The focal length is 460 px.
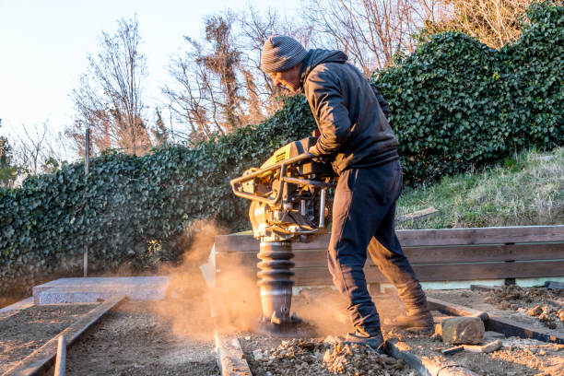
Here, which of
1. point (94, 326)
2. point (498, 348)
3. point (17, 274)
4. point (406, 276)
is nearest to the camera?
point (498, 348)

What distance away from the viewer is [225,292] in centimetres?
426

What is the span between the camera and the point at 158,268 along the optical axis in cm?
754

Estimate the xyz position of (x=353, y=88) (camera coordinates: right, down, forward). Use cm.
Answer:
(42, -59, 269)

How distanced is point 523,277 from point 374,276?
63.0 inches

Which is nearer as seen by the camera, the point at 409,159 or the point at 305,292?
the point at 305,292

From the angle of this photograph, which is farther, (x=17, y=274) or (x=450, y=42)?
(x=450, y=42)

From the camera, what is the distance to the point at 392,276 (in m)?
3.05

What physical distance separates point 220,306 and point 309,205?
4.72 feet

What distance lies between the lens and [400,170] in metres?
2.86

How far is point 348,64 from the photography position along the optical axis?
9.41 feet

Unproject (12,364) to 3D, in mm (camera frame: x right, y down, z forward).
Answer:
(-1729, 1132, 2922)

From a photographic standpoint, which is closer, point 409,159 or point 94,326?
point 94,326

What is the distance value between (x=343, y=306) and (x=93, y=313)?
89.7 inches

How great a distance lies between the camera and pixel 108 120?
52.2 ft

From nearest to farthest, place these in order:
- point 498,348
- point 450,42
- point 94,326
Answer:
1. point 498,348
2. point 94,326
3. point 450,42

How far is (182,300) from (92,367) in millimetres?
2764

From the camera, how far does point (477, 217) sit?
598 centimetres

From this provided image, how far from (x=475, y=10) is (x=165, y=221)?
9.83 meters

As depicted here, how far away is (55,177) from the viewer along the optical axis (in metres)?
7.47

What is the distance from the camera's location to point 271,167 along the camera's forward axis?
3.00 m

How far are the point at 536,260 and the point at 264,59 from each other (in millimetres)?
3721

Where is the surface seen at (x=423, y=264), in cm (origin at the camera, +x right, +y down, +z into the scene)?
(146, 80, 471)
